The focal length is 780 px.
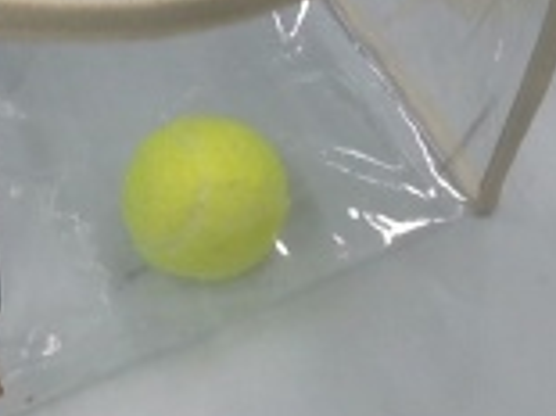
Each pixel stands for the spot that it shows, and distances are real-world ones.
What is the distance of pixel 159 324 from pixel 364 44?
174 millimetres

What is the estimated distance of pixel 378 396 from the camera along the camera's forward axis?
1.063ft

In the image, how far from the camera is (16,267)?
0.342 meters

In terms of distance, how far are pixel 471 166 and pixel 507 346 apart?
8.3cm

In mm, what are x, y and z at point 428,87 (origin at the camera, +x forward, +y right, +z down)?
(384, 76, -60)

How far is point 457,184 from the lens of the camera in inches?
14.35

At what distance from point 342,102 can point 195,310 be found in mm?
125

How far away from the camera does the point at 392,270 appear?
347mm

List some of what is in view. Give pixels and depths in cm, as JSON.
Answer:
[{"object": "bag", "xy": [173, 12], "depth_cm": 14.1}]

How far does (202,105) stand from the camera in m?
0.380

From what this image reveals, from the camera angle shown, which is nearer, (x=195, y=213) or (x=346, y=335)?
(x=195, y=213)

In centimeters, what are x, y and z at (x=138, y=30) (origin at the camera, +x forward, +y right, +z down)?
(14.2, -2.6, -3.3)

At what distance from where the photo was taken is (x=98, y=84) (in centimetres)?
38.3

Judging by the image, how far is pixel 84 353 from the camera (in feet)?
1.075

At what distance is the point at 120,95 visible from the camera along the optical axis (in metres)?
0.381

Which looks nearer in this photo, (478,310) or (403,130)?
(478,310)

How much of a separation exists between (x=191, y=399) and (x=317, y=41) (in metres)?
0.188

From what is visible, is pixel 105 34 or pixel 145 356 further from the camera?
pixel 145 356
